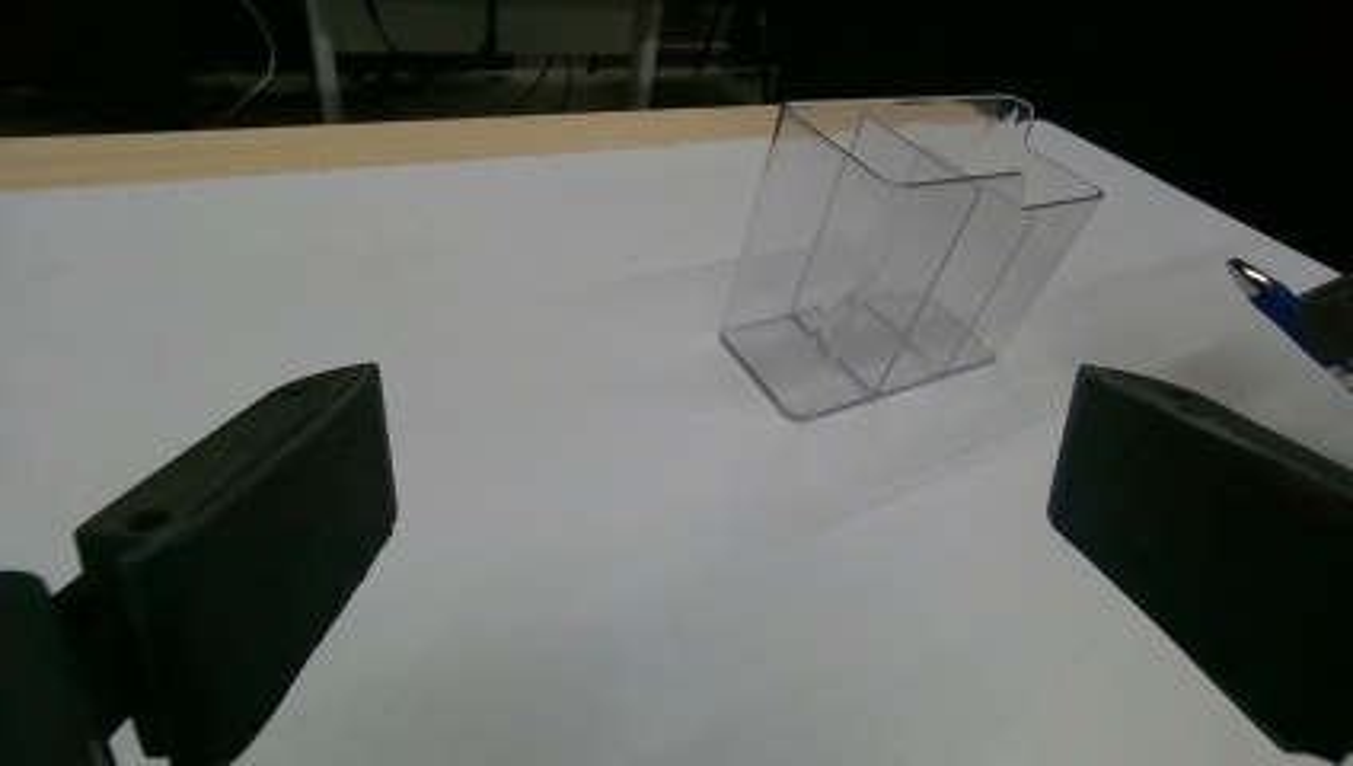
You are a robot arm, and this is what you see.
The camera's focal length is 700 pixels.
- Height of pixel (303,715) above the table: 0.0 inches.
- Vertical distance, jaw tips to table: 4.1 inches.
